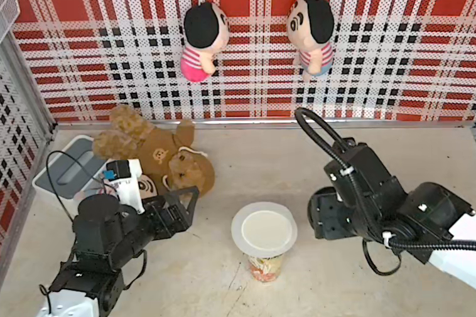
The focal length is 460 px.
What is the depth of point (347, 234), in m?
0.68
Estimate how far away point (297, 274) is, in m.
0.96
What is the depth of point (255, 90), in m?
1.23
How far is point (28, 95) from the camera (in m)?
1.15
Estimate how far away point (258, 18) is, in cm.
104.7
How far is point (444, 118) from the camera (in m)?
1.27
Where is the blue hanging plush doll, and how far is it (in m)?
(310, 19), 0.934 m
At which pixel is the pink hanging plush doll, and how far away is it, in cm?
(205, 29), 94.5 cm
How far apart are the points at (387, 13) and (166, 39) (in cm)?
51.4
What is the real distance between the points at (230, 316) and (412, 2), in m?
0.78
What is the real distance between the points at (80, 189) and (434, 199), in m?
0.77
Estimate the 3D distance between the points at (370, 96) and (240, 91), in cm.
35.3
